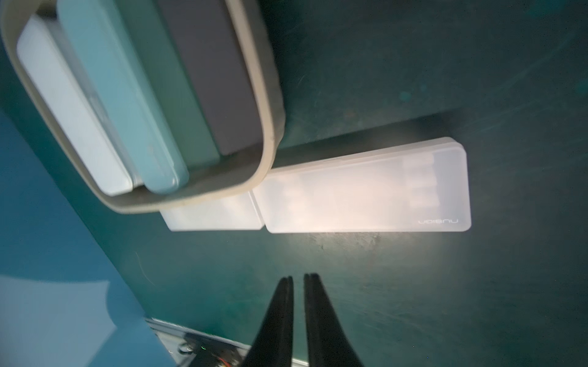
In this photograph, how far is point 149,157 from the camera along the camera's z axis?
0.24 m

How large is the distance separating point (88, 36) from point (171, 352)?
2.640ft

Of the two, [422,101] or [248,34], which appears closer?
[248,34]

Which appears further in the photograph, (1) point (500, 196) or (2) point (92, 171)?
(2) point (92, 171)

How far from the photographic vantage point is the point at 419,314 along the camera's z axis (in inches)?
9.39

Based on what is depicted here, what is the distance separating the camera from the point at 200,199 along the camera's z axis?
22.0 cm

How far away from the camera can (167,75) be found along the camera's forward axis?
0.688 ft

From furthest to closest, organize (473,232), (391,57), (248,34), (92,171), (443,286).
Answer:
(92,171), (443,286), (473,232), (391,57), (248,34)

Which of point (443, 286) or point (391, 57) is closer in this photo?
point (391, 57)

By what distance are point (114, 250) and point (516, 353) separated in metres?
0.75

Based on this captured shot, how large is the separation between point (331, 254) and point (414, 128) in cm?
16.1

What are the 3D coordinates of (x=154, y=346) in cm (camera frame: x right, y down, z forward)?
(-44.4, 48.4, 66.6)

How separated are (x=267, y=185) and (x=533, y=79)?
21.6 centimetres

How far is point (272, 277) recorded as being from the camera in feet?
1.03

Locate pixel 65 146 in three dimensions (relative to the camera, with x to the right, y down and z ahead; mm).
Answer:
(-326, -50, 290)

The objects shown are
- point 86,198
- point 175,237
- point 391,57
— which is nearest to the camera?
point 391,57

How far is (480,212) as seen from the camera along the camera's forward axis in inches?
6.93

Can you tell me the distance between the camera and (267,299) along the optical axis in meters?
0.34

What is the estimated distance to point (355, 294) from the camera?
26.6 centimetres

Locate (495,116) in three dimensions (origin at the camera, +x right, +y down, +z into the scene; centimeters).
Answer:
(14.4, -4.5, 14.7)

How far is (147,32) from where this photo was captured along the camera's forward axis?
7.80 inches

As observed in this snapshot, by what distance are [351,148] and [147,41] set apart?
0.23 metres

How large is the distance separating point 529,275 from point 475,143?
122mm
